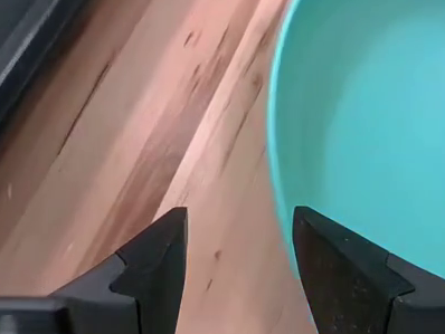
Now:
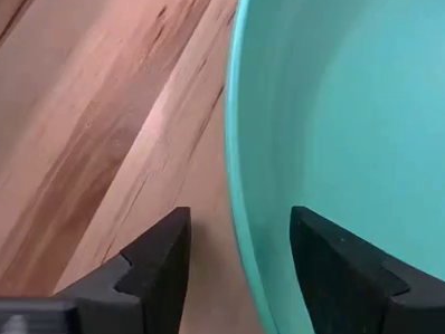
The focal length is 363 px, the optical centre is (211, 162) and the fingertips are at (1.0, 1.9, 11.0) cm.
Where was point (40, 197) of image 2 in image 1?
[117, 206]
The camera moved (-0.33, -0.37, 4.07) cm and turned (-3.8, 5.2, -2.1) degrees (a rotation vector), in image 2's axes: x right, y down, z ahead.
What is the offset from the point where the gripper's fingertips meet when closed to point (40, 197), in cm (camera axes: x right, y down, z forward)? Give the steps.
Match in image 1: (117, 206)
Lens distortion: small
Corrected for the turn = (117, 206) rotated by (3.8, -5.2, 2.1) degrees = (80, 178)
Shift in x = 80 − 40 = 40 px
Pixels from centre = 80 − 211 = -131 px
Depth = (focal length × move right − pixels from centre × move ahead) ÷ shift = (363 × (-0.33) − (-131) × 4.07) ÷ 40 = (-119.79 − (-533.17)) ÷ 40 = 413.38 ÷ 40 = 10.3 cm
Right of the camera = (x − centre x) × depth ÷ focal length = (40 − 211) × 10.3 ÷ 363 = -4.9 cm
Down from the camera = (y − centre y) × depth ÷ focal length = (197 − 162) × 10.3 ÷ 363 = 1.0 cm
From the fingertips = (right, down, depth) − fingertips = (-4.9, 1.0, 10.3) − (1.0, 1.9, 11.0) = (-5.9, -0.9, -0.7) cm
Between the fingers? no
